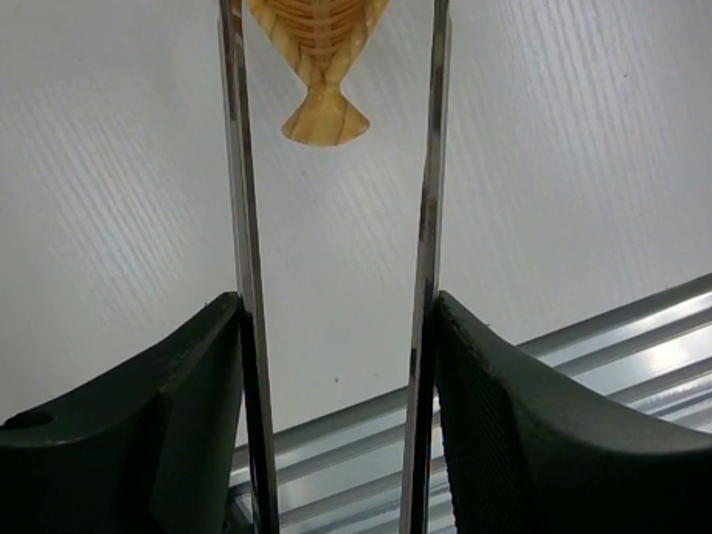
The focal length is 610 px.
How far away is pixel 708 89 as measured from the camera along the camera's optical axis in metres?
0.271

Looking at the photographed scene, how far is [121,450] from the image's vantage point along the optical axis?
6.6 centimetres

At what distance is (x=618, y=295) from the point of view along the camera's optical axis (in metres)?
0.312

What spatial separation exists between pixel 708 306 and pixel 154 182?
0.929 ft

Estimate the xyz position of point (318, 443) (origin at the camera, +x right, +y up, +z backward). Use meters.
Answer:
(-0.021, -0.096, -0.339)

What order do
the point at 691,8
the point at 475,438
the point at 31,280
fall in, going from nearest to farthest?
the point at 475,438
the point at 691,8
the point at 31,280

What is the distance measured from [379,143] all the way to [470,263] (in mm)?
76

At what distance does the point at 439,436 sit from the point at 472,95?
0.602 ft

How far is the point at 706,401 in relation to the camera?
0.342 metres

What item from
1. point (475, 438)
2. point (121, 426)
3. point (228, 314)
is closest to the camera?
point (121, 426)

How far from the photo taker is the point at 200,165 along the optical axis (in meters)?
0.273

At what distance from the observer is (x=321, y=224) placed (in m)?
0.289

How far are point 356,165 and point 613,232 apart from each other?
13.0 cm

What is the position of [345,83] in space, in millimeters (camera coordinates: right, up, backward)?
(-5, 81, -262)

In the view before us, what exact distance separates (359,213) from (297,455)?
0.145 metres

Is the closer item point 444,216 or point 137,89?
point 137,89

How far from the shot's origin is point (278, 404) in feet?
1.082

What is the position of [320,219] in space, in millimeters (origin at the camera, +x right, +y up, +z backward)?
(-17, 23, -287)

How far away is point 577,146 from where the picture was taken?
0.279m

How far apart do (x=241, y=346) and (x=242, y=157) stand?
0.503 ft

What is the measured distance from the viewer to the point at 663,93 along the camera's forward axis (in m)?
0.270

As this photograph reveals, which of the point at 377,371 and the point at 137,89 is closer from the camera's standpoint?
the point at 137,89

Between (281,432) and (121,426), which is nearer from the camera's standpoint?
(121,426)
